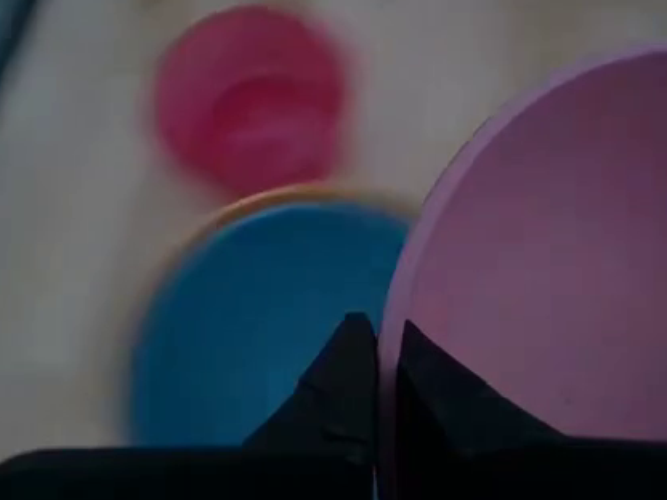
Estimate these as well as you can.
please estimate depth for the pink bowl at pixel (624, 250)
130 millimeters

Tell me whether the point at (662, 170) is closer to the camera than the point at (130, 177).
yes

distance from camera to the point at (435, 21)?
344 millimeters

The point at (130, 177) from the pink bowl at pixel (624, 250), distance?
292 millimeters

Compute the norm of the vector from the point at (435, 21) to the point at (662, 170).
258 millimeters

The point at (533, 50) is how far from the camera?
330 millimeters

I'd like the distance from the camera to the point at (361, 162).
318 millimeters

